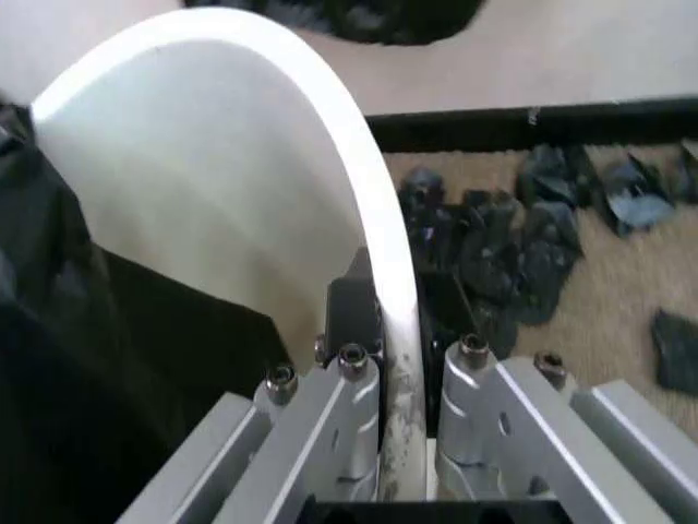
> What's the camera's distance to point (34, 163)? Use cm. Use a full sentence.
The depth of point (34, 163) is 15.4 cm.
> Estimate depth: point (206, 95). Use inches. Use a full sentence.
The camera is separated from point (206, 95) by 6.3 in.
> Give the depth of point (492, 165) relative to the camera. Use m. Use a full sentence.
The depth of point (492, 165) is 0.449 m.
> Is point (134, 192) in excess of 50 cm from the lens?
No.
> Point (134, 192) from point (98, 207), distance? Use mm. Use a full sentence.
The 3D distance between point (134, 192) and point (98, 207) comes to 19 mm.
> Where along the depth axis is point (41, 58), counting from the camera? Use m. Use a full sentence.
In this image, the depth of point (41, 58) is roughly 0.472 m.
